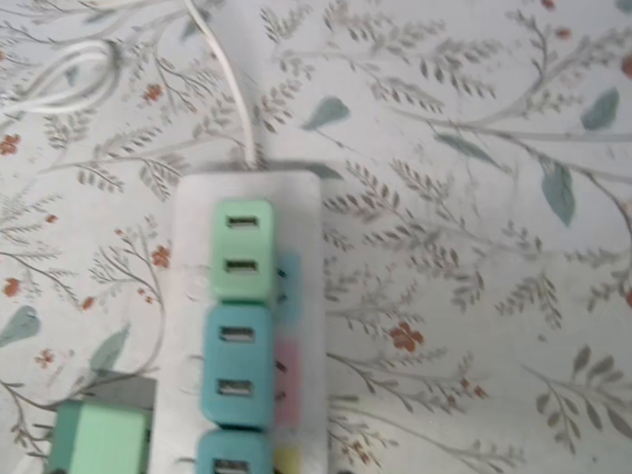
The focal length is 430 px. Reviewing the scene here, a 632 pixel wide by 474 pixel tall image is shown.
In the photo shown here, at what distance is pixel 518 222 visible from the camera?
268mm

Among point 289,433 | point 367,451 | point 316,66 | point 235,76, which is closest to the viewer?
point 289,433

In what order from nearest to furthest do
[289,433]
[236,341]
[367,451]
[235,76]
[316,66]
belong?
[236,341]
[289,433]
[367,451]
[235,76]
[316,66]

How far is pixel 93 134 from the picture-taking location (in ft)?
0.880

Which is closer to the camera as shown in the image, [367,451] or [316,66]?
[367,451]

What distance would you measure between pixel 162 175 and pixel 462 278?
0.590ft

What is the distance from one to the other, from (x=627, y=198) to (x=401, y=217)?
0.112m

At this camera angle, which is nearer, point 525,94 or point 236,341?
point 236,341

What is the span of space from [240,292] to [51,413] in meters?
0.141

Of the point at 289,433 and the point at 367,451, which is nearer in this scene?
the point at 289,433

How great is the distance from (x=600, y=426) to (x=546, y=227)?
0.091m

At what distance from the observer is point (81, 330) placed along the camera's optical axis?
22.3 cm

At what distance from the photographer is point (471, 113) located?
291 mm

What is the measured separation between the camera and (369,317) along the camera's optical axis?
242 mm

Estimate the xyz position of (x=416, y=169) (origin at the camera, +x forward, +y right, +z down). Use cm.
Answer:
(27.6, 5.3, -3.6)

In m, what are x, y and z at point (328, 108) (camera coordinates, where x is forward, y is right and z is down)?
(0.287, 0.004, -0.076)

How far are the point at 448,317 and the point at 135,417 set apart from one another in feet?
0.541

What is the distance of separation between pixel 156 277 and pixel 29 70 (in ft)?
0.620

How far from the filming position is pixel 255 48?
0.301 m

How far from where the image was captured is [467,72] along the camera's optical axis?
0.302 m

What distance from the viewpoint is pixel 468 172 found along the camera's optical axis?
0.909ft

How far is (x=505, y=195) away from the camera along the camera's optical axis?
0.274 m

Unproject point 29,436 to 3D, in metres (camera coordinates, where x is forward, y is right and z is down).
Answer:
(0.201, -0.154, 0.102)
